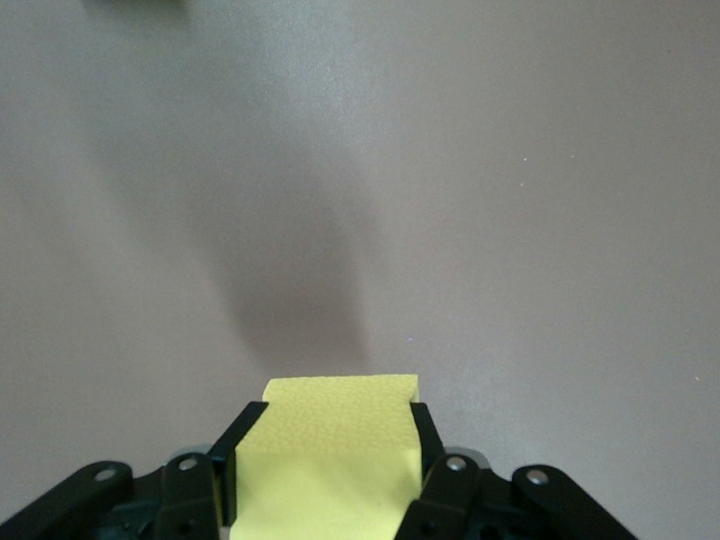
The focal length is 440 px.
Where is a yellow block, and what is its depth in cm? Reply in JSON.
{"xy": [331, 469], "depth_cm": 12.8}
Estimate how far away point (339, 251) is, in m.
0.263
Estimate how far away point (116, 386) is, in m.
0.269
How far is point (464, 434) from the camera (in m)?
0.273
